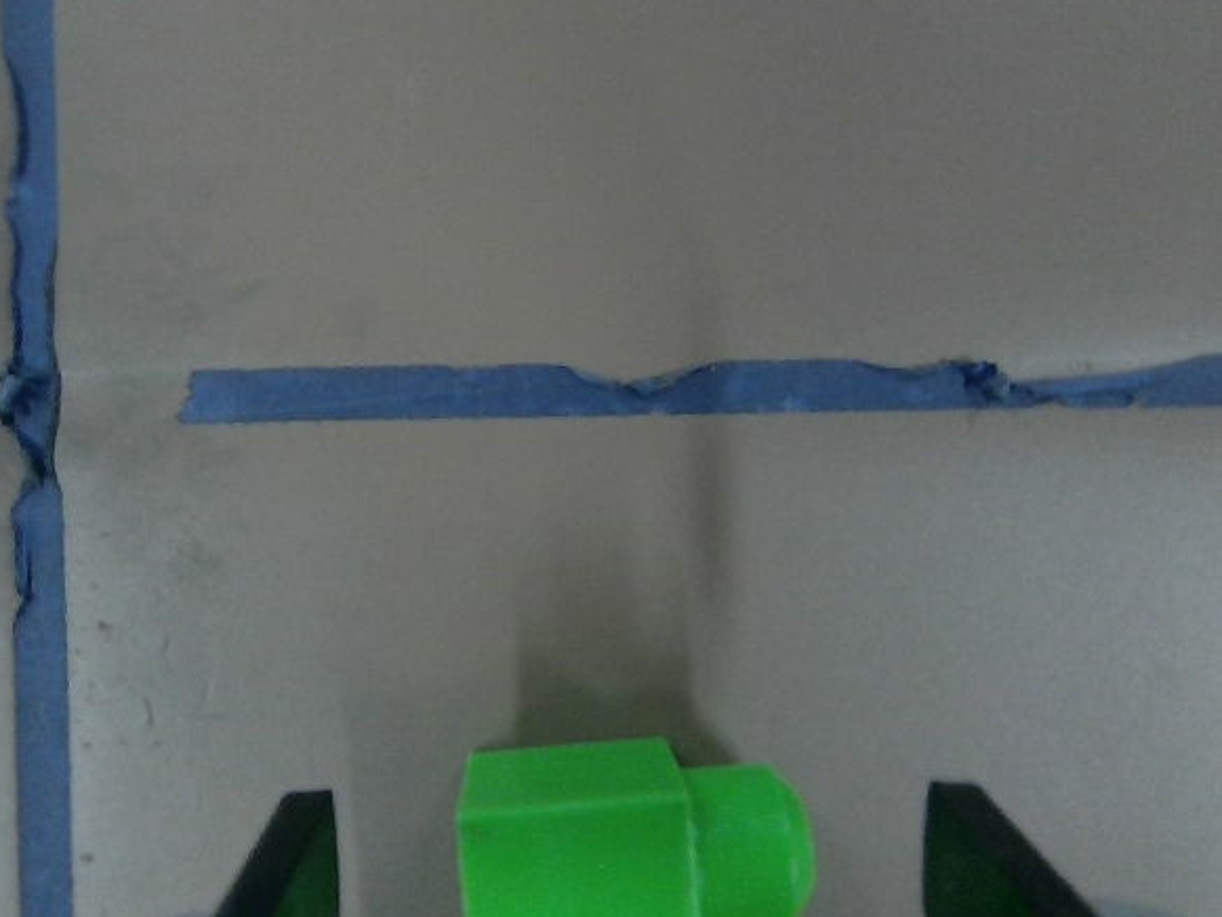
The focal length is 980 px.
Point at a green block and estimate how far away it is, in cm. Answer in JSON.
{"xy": [602, 852], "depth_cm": 15.4}
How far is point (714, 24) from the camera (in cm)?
18.6
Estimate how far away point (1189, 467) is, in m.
0.187
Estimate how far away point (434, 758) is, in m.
0.187
